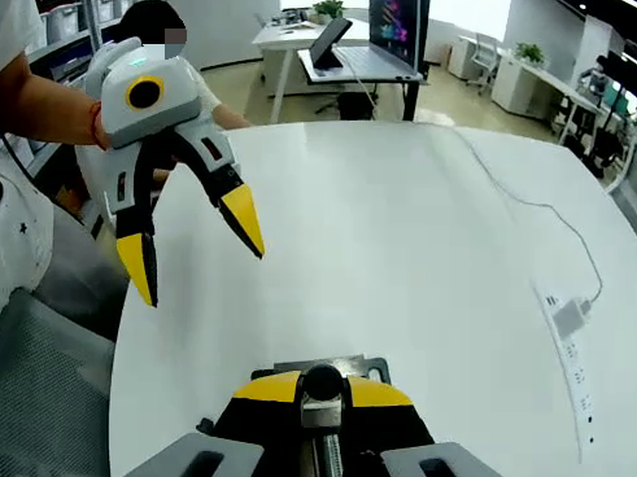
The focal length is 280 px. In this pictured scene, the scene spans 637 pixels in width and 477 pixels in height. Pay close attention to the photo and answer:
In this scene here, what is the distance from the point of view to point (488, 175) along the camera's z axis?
468 mm

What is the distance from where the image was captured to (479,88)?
9.751ft

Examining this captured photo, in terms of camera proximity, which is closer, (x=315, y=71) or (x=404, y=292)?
(x=404, y=292)

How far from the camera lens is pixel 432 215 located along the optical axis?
0.390 meters

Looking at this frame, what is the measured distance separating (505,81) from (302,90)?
2445mm

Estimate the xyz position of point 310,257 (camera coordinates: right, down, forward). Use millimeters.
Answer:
(-10, 23, 341)

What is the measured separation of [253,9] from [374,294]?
4240 mm

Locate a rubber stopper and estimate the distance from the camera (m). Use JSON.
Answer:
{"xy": [323, 379], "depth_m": 0.115}

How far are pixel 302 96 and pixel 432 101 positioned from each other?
135.8cm

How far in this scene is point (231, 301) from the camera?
0.300 m

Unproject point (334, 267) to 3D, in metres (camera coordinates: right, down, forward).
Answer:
(0.019, 0.035, 0.331)

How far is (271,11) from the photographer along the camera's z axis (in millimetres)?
2841

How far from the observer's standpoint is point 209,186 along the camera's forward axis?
0.182 meters

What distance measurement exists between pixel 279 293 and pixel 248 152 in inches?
12.00

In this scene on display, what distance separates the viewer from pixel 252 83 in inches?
109.73

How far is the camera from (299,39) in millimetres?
1450

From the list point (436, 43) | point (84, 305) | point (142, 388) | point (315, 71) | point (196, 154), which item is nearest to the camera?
point (196, 154)

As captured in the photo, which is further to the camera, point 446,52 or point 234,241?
point 446,52
